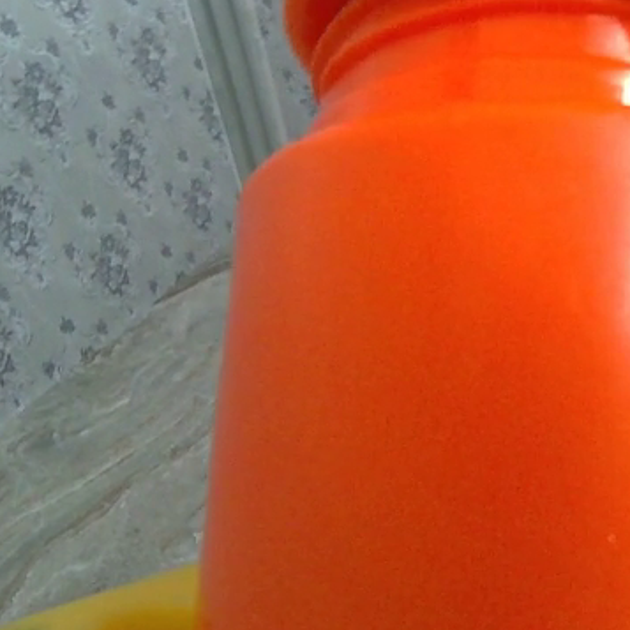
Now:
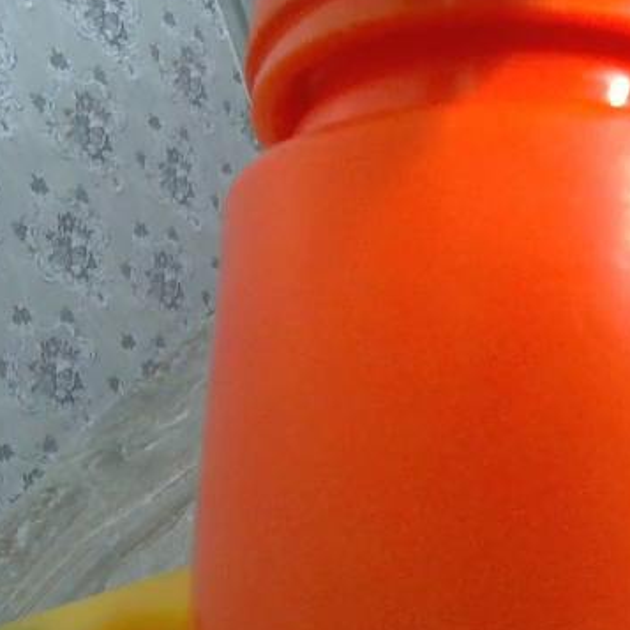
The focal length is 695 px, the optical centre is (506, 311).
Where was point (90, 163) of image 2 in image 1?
[37, 136]
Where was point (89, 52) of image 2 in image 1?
[42, 22]
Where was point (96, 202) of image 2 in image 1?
[40, 177]
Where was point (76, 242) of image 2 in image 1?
[17, 217]
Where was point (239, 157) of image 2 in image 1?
[195, 145]
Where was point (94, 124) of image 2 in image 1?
[43, 97]
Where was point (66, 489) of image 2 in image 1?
out of view
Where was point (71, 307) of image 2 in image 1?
[7, 285]
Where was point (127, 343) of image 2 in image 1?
[66, 327]
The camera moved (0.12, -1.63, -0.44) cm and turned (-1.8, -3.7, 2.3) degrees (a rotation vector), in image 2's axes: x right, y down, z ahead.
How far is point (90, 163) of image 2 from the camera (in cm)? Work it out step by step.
Match in image 1: (37, 136)
Lens distortion: too large to triangulate
Depth ≈ 49.2 cm
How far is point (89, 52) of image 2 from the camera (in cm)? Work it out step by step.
Match in image 1: (42, 22)
Lens distortion: too large to triangulate
Depth ≈ 48.9 cm
